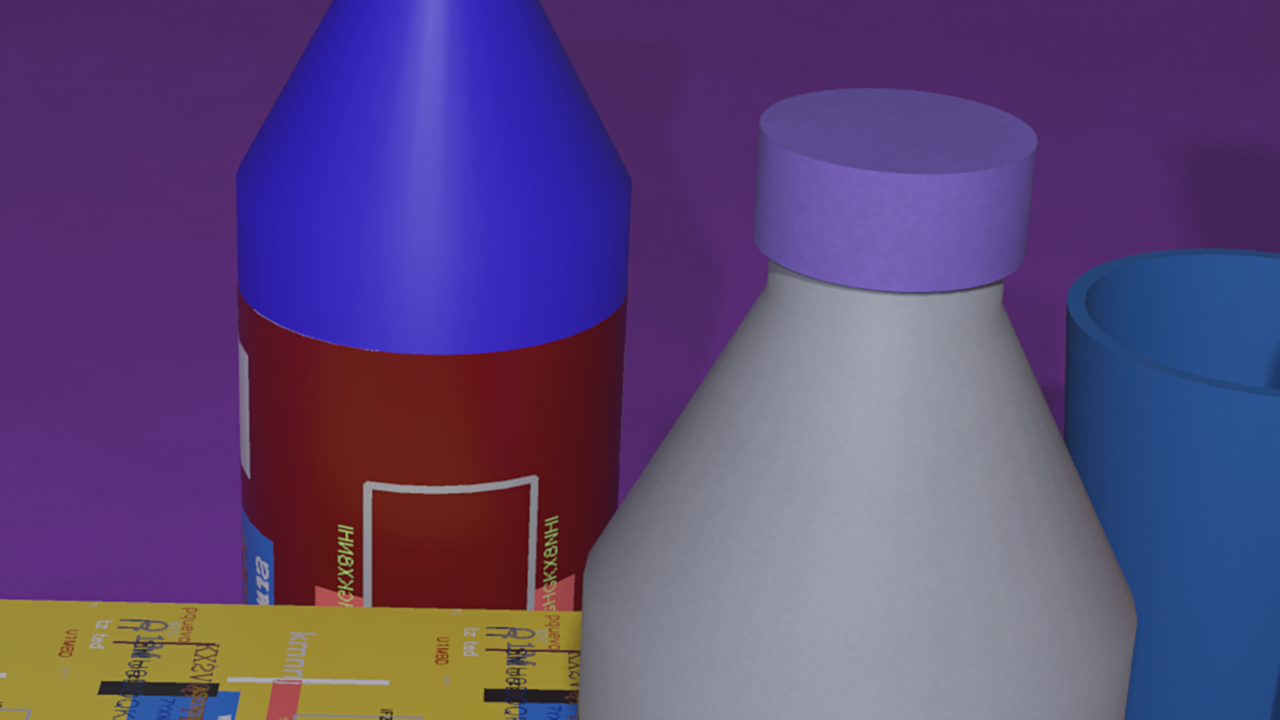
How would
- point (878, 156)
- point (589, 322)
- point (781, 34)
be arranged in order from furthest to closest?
point (781, 34) → point (589, 322) → point (878, 156)

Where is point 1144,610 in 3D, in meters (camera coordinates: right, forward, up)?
(0.083, 0.429, -0.041)

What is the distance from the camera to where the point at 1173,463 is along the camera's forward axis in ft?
1.359

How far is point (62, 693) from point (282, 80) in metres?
0.545

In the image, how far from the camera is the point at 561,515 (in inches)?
16.94

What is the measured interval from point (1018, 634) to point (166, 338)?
0.445 metres

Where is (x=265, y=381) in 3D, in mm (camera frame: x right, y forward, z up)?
(-61, 424, -3)

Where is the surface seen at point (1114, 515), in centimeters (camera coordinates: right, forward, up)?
(7.8, 42.7, -2.5)

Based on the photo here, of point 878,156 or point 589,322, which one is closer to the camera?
point 878,156

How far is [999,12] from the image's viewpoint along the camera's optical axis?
1033 mm

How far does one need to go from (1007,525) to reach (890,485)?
0.046 ft

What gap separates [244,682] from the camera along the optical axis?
389 millimetres

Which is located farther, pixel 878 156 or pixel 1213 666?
pixel 1213 666

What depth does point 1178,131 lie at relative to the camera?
0.898m

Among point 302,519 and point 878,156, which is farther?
point 302,519

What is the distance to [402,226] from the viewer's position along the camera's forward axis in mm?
402

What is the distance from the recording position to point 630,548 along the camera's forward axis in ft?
0.963

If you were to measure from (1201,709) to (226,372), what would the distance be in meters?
0.317

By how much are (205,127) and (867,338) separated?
0.606m

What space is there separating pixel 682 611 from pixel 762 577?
1.1cm

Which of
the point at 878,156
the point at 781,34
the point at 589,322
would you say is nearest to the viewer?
the point at 878,156

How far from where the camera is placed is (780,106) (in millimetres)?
288

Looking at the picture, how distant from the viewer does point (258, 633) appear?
0.403m
